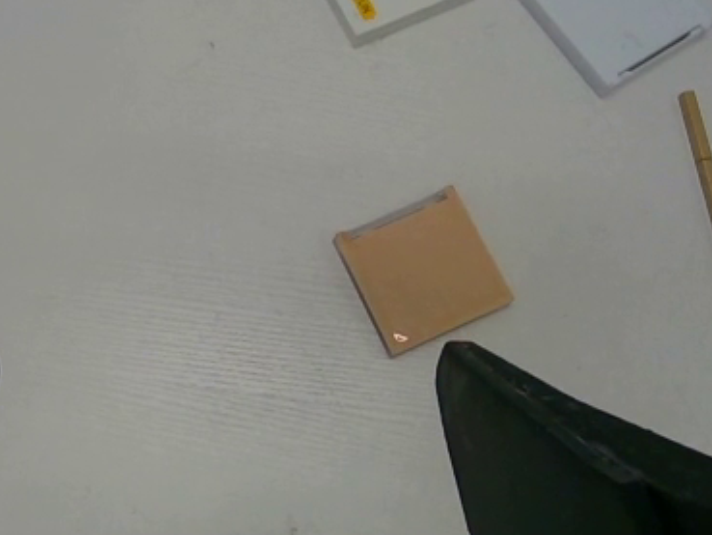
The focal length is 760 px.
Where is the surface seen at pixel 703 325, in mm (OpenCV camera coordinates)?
(169, 29, 399)

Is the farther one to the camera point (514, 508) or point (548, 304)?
point (548, 304)

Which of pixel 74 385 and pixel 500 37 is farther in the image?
pixel 500 37

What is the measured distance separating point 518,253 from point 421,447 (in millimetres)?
109

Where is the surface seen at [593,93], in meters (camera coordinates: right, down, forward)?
(0.126, -0.093, 0.426)

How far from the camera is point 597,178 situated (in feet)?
1.357

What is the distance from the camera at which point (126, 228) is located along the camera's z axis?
1.239ft

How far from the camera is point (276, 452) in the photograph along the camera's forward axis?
35.8 centimetres

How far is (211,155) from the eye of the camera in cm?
39.3

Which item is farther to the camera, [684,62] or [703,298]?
[684,62]

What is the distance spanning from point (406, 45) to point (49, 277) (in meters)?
0.229

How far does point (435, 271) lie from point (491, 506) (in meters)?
0.261

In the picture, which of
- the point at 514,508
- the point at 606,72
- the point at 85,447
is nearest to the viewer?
the point at 514,508

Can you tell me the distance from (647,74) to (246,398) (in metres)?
0.278

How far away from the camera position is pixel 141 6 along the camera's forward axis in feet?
1.351

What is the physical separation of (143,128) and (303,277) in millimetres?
118

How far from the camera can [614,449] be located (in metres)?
0.095

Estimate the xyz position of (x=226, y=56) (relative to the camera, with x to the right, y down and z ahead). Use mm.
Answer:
(-71, -116, 409)

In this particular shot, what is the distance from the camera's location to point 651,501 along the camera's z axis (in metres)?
0.078

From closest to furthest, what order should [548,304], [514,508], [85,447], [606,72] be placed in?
[514,508] < [85,447] < [548,304] < [606,72]

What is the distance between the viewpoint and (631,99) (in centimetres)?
42.8

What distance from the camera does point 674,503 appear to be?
7.4 cm

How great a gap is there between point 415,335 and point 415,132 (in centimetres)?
11.0
